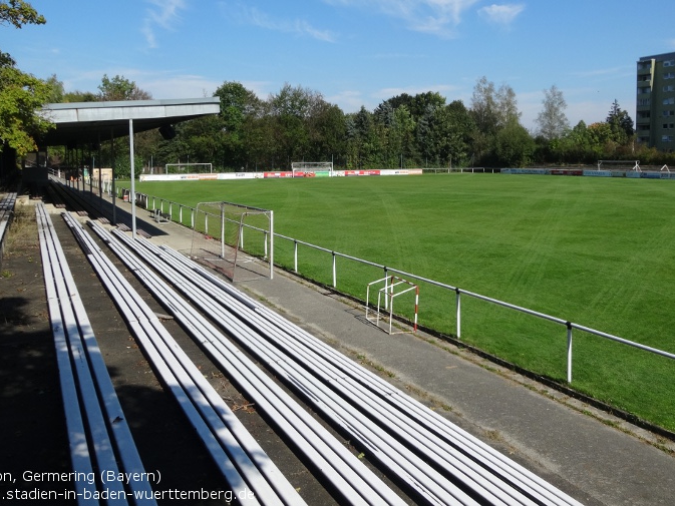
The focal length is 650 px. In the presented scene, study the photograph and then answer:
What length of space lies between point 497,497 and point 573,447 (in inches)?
77.7

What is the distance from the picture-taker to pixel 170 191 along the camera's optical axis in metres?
55.8

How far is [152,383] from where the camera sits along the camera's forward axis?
841 cm

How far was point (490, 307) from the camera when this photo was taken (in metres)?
15.2

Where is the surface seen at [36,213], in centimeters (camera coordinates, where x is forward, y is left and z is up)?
(2787, 1251, 163)

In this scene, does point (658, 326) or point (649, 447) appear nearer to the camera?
point (649, 447)

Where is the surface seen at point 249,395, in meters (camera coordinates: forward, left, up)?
(8.01, 1.07, -1.73)

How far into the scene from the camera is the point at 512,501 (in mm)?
5642

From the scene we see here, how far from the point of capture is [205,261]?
1923 centimetres

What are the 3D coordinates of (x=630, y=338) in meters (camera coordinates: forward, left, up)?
(12.80, -5.85, -1.70)

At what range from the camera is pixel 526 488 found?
5898 millimetres

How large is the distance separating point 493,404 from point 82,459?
16.7 feet

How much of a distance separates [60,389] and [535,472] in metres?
5.53

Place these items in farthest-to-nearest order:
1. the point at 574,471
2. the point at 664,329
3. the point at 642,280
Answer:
the point at 642,280
the point at 664,329
the point at 574,471

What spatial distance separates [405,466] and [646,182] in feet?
196

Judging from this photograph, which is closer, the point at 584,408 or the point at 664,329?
the point at 584,408

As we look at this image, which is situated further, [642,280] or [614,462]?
[642,280]

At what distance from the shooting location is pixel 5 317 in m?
11.4

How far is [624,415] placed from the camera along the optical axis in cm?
833

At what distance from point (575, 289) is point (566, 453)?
10611mm

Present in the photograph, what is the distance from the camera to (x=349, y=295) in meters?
15.7

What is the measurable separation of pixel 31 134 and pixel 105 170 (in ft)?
164

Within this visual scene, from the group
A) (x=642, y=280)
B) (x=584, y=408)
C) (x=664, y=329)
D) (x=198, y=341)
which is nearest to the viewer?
(x=584, y=408)
